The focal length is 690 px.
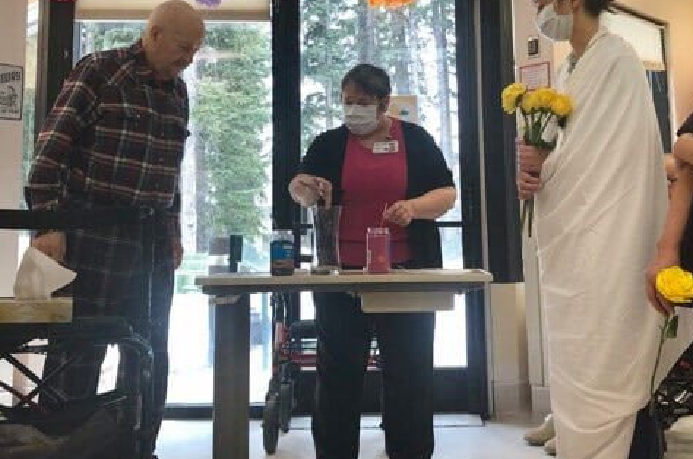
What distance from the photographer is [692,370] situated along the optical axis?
288 centimetres

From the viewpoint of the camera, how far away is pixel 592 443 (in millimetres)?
1345

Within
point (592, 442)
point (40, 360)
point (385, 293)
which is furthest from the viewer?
point (40, 360)

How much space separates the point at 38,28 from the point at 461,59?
221cm

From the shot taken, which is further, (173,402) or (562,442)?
(173,402)

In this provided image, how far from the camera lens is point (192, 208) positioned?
12.0 feet

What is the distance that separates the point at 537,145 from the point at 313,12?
7.85ft

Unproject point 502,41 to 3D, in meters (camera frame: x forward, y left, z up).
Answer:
(3.51, -0.79, 0.96)

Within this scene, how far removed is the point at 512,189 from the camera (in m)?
3.47

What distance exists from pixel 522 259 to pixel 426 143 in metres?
1.42

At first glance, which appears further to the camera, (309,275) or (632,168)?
(309,275)

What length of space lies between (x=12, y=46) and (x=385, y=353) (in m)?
2.50

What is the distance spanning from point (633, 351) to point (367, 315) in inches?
36.9

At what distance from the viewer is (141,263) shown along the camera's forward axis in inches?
70.0

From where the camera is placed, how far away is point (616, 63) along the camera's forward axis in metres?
1.43

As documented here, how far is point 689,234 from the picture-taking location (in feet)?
4.45

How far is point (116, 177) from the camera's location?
6.18 ft

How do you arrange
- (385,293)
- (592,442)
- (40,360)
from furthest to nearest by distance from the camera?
(40,360)
(385,293)
(592,442)

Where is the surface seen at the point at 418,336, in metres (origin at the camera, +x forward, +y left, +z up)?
(2.13, -0.22, -0.33)

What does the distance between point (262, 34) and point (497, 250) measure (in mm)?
1671

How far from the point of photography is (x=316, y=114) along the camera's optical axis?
11.8 feet

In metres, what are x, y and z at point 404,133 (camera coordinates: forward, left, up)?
(2.24, -0.19, 0.31)

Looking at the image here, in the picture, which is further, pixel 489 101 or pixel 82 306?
pixel 489 101
